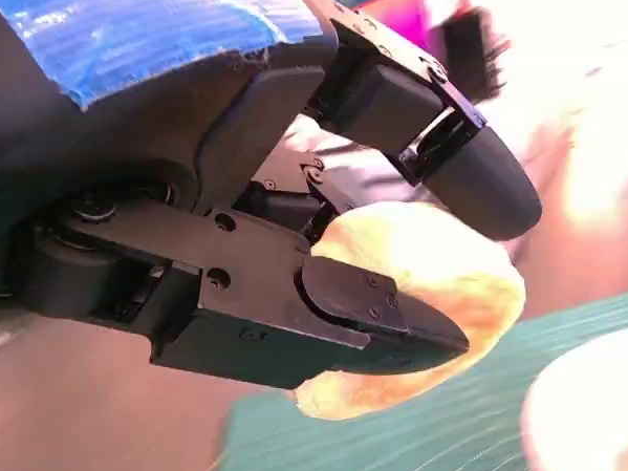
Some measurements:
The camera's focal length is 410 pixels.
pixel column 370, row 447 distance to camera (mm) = 364
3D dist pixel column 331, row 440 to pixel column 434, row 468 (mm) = 97
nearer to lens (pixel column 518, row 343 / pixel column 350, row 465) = pixel column 350, row 465
